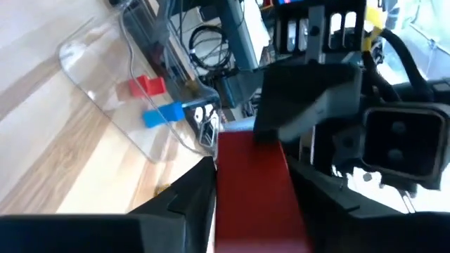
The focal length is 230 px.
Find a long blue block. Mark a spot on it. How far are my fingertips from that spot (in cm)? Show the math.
Where the fingertips would meet: at (251, 166), depth ≈ 10.9 cm
Long blue block: at (172, 112), depth ≈ 38.8 cm
Forward = object depth − fingertip depth = 38.8 − 10.9 = 27.9 cm
Right of the fingertips ≈ -10.7 cm
Down from the fingertips ≈ -4.4 cm
Distance = √(forward² + right² + down²) = √(27.9² + (-10.7)² + (-4.4)²) = 30.2 cm
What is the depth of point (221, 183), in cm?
8.5
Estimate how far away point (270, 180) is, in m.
0.085
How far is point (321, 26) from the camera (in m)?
0.148
